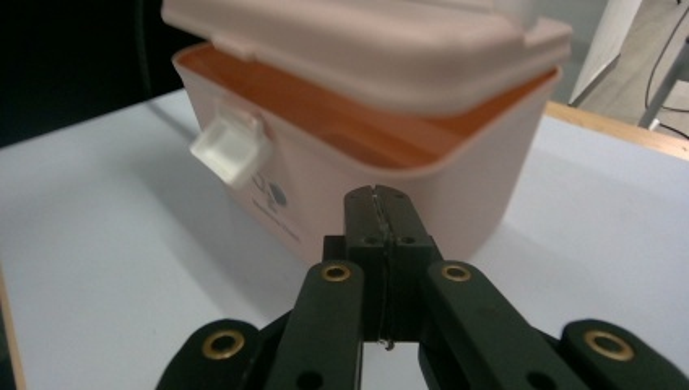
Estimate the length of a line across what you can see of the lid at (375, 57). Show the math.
Actual size ≈ 16.4 cm
Opposite edges: (239, 57), (566, 57)
Size in pixels = 566 - 239 = 327 px
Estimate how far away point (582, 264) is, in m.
0.250
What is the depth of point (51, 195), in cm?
33.9
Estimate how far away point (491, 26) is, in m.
0.126
